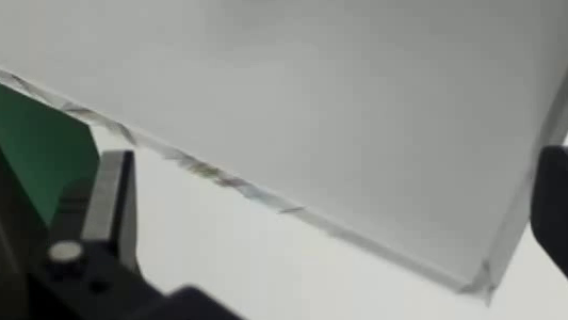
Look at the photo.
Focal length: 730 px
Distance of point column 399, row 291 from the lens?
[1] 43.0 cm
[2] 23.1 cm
[1]

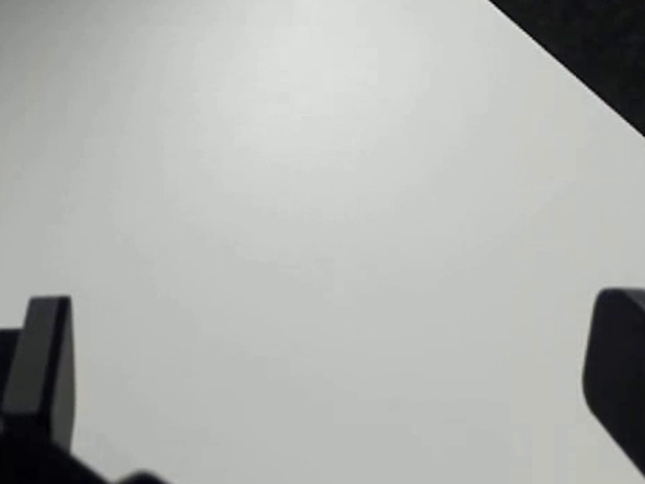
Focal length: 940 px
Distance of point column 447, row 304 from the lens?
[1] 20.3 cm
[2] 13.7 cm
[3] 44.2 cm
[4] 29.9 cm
[3]

